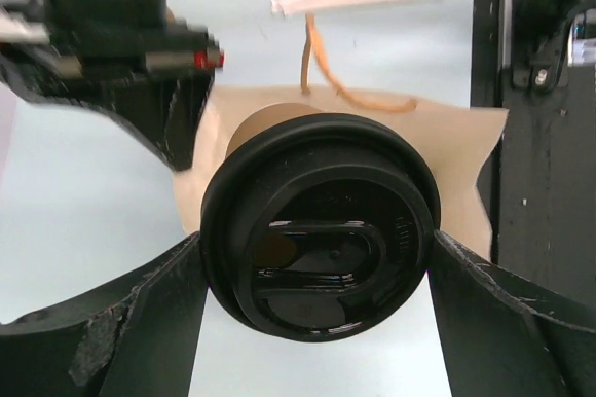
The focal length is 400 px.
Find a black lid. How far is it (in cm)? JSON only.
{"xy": [320, 221], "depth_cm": 13.0}
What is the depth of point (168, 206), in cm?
58.1
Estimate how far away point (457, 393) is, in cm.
11.7
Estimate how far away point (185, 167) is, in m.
0.286
